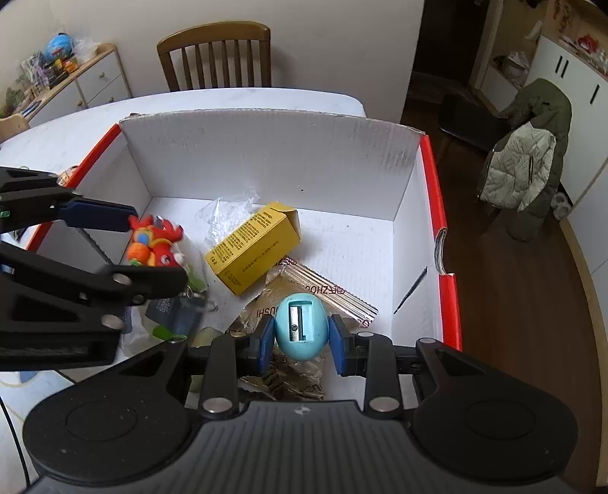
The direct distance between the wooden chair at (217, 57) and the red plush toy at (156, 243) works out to 106.4 centimetres.
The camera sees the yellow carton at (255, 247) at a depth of 21.1 centimetres.
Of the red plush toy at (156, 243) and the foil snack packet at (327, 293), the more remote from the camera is the foil snack packet.
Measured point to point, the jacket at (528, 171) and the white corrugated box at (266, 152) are 104.0 centimetres apart.
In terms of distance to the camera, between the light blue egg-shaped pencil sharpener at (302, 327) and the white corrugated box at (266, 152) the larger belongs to the white corrugated box.
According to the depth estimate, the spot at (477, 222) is 124.2 centimetres from the camera.
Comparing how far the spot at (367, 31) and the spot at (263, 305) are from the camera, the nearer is the spot at (263, 305).
